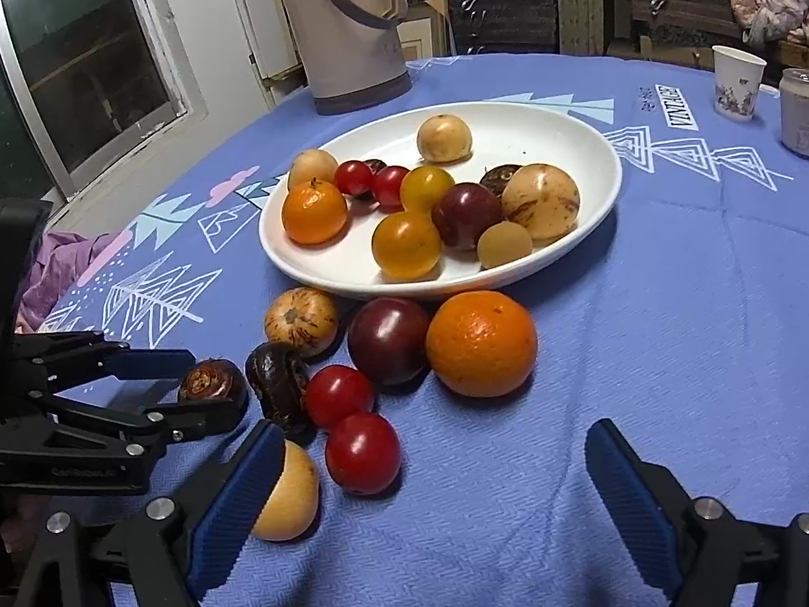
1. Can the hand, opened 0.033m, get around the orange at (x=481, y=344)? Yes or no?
no
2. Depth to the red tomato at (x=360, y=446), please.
about 0.144m
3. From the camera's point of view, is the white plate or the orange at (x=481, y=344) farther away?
the white plate
